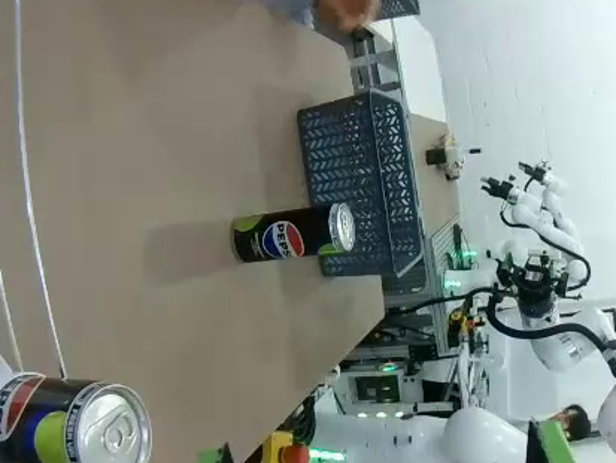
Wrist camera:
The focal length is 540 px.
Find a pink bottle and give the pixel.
Can't see any pink bottle.
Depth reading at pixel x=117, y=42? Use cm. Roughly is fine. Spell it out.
Forty-nine centimetres.
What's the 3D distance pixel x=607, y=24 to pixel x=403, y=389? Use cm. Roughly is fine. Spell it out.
Three hundred three centimetres.
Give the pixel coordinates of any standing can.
x=296, y=233
